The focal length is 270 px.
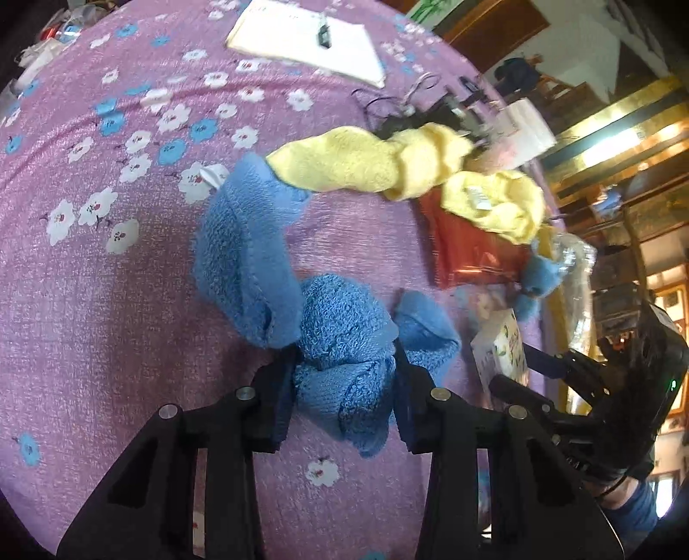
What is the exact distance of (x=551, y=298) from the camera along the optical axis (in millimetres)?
263

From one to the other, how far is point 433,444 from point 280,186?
146 mm

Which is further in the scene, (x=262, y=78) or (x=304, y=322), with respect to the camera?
(x=262, y=78)

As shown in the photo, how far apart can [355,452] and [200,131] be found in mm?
224

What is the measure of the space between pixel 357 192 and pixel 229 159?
0.295 feet

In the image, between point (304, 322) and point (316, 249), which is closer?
point (304, 322)

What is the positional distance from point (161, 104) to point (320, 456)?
0.250 metres

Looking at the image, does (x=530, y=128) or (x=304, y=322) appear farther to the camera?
(x=530, y=128)

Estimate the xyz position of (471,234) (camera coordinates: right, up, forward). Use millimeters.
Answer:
(104, 38, 191)

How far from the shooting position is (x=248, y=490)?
0.150ft

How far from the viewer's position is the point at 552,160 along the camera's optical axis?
1.476 metres

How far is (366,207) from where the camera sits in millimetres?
180

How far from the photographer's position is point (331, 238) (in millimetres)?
161

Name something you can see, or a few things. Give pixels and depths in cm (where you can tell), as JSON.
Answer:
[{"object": "counter", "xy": [107, 302]}, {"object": "blue towel", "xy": [336, 340], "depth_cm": 9.9}]

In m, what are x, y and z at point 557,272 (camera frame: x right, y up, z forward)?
(0.221, 0.010, 0.204)

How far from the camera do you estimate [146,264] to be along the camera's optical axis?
0.356 feet

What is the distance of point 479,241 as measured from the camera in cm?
19.4

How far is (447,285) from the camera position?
0.180m
